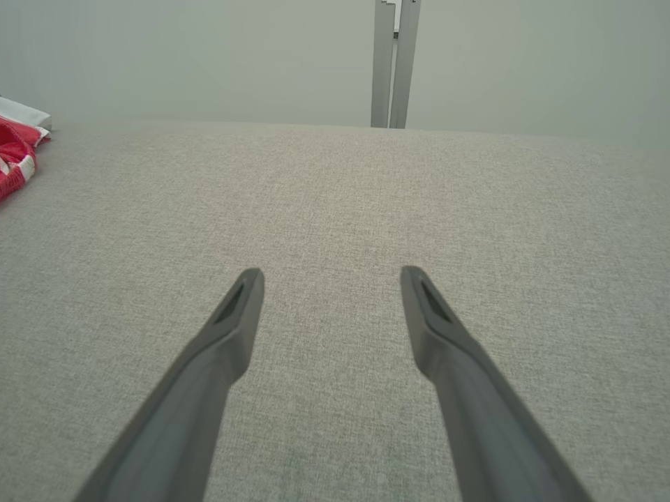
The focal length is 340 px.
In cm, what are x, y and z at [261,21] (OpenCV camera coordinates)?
(-14.1, -44.0, 64.9)

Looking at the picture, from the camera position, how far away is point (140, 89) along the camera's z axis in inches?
30.50

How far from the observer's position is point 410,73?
0.671 metres

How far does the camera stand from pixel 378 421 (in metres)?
0.180

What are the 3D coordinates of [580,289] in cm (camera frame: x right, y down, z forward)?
(16.3, 2.6, 23.5)

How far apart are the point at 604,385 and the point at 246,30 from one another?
76.2cm

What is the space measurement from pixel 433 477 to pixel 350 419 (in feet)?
0.152

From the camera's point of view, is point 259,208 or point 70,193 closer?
point 259,208

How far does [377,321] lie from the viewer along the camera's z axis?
0.217m

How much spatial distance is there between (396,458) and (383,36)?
0.685 meters

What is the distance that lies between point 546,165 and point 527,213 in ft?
0.331

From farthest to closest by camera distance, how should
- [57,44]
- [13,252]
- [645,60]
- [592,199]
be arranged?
[57,44], [645,60], [592,199], [13,252]

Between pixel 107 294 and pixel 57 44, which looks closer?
pixel 107 294

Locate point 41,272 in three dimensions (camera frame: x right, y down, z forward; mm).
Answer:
(-227, 17, 253)

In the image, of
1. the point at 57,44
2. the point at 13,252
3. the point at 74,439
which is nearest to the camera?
the point at 74,439

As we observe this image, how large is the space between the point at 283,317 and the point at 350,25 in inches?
24.37

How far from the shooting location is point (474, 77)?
655mm

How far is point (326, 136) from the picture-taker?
0.427 meters

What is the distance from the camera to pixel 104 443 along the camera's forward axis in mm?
176

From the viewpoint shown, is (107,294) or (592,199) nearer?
(107,294)

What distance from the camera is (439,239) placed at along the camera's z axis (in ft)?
0.876

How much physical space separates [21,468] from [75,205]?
229mm

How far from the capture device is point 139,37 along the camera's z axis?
2.293 ft
